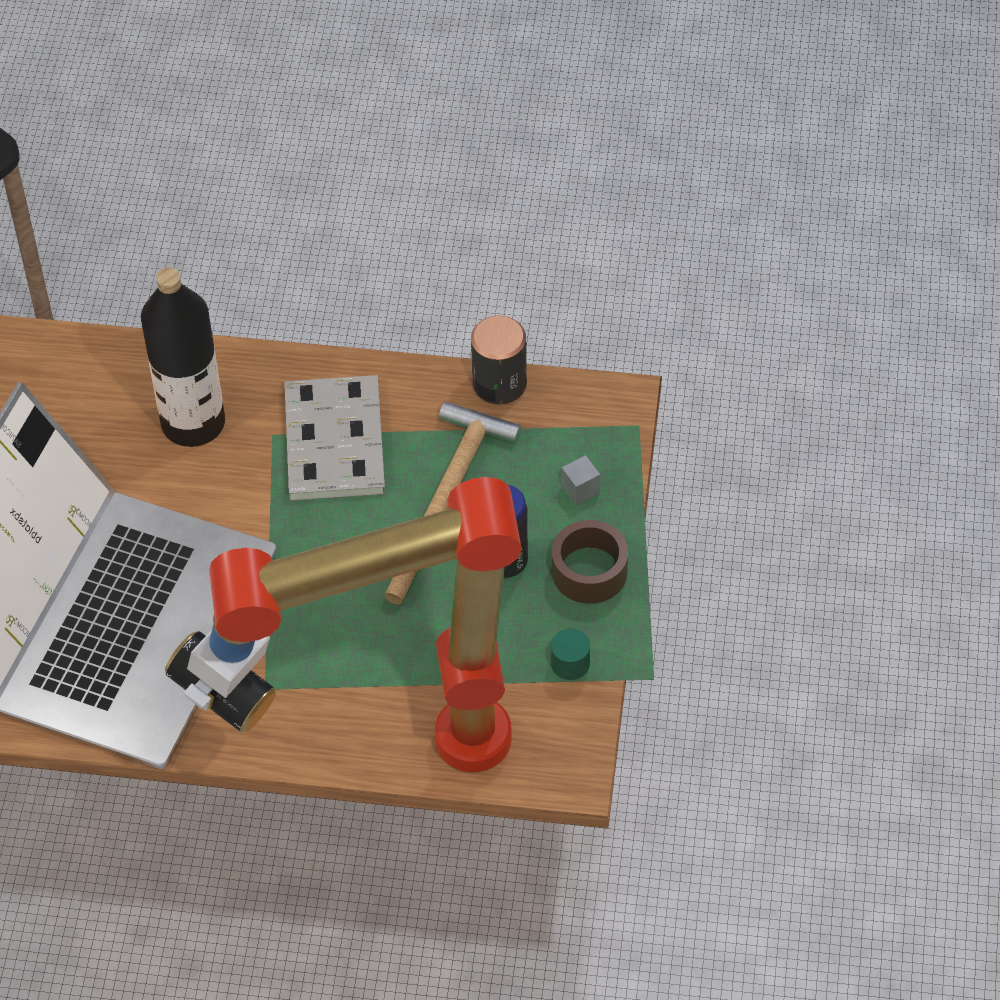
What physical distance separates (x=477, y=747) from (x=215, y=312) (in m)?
1.52

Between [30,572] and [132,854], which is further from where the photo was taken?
[132,854]

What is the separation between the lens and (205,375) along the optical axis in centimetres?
386.7

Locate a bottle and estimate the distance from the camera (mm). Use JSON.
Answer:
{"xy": [182, 362], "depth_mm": 3821}

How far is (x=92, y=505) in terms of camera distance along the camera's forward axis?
152.92 inches

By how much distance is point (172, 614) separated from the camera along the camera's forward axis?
3.81m

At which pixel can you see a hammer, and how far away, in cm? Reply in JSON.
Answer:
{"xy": [457, 468], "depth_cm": 391.7}

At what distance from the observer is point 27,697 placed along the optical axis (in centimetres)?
374.2

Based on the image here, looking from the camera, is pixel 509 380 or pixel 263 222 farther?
pixel 263 222

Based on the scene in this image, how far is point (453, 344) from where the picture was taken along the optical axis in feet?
16.15

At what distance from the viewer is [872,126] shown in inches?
204.00

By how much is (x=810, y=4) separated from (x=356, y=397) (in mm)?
1730

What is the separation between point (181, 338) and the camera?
378.3cm

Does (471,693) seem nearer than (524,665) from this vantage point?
Yes

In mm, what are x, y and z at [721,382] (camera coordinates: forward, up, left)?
(4869, 194, -367)

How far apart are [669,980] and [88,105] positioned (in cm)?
196.7

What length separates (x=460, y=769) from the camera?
3680 millimetres

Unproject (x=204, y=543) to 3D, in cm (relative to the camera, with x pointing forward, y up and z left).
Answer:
(387.1, -5.7, 38.9)

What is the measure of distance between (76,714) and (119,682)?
6.9 cm
